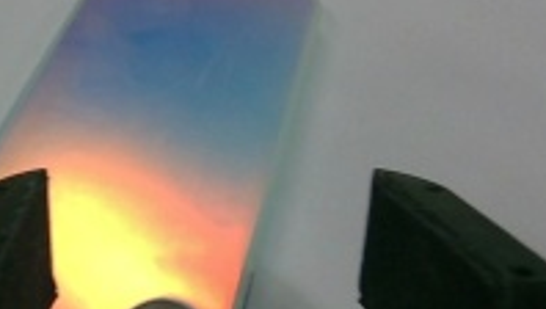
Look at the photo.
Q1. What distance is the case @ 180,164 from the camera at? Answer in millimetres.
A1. Its depth is about 158 mm.

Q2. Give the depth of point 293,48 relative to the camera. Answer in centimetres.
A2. 18.6 cm from the camera.

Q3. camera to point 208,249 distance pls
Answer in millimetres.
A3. Its depth is about 144 mm.

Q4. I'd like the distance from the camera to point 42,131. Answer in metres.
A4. Roughly 0.161 m from the viewpoint.

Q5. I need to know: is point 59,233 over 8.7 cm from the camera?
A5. Yes

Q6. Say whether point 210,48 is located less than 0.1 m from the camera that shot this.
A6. No

